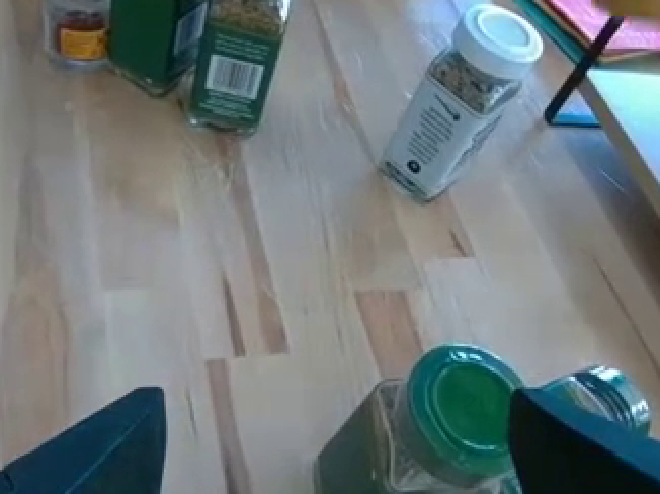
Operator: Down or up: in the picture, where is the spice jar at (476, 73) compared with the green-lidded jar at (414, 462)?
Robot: Up.
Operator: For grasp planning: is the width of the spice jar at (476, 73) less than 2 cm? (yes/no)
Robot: No.
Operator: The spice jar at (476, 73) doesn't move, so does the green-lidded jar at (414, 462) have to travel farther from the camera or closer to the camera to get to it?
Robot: Farther.
